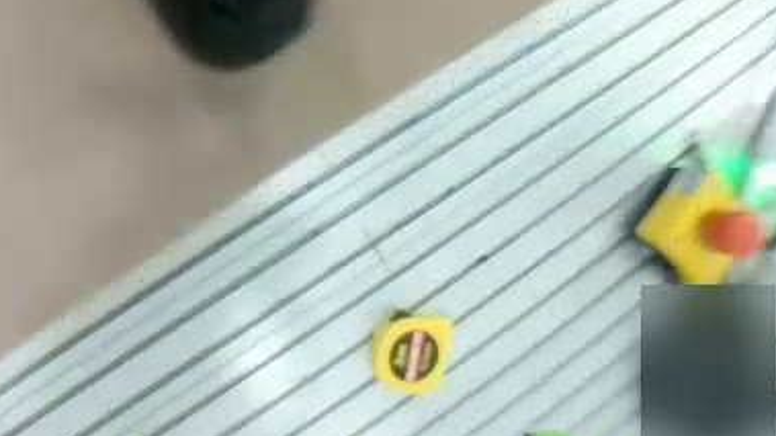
1. gripper aperture needed for the small round yellow tape measure at <412, 353>, in centimetres? No need to be exact. Just the number.
6
2. What's the as-the-crow-flies distance from the grey slatted panel at <512, 168> to the small round yellow tape measure at <412, 353>, in centimetres? No need to be exact. Just the number.
16
3. How far into the scene is the small round yellow tape measure at <412, 353>, counting from the camera, in centimetres? No need to be exact. Just the number.
54
